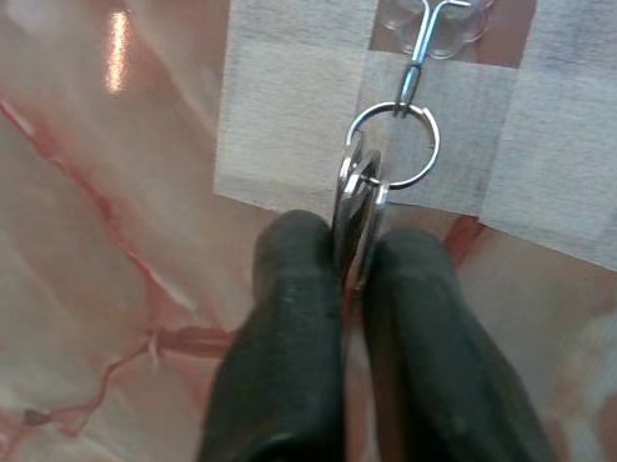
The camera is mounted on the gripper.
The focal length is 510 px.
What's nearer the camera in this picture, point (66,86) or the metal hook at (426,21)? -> The metal hook at (426,21).
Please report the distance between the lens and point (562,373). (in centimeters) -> 13.2 centimeters.
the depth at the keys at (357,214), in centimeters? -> 10.5 centimeters.
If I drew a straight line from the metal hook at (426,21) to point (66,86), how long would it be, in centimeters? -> 9.9 centimeters.
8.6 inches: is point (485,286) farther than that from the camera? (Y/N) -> N.
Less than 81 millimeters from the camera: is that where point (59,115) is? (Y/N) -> N.
